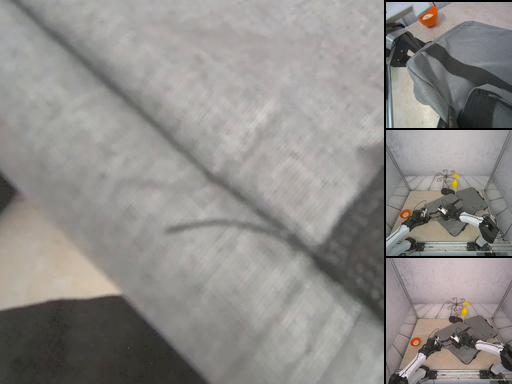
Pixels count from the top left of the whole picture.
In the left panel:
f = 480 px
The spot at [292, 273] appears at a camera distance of 2.7 inches.
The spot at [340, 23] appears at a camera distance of 2.9 inches.
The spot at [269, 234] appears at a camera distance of 2.7 inches.
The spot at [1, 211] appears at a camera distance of 6.4 inches.
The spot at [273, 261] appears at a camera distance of 2.7 inches.
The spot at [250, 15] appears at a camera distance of 2.9 inches.
